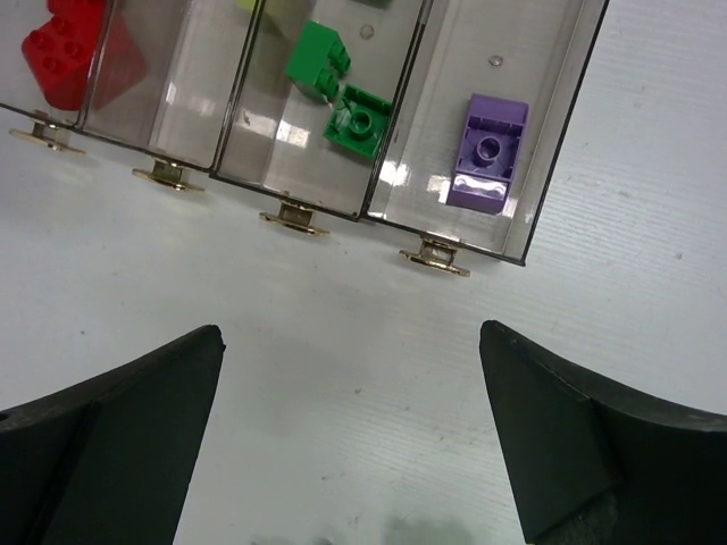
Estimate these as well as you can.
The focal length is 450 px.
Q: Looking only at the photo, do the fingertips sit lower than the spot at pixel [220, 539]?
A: no
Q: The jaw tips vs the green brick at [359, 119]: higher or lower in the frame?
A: lower
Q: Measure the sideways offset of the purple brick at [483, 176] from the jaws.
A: 6.9 cm right
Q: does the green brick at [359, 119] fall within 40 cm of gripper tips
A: yes
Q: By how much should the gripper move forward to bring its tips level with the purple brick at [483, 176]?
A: approx. 11.4 cm
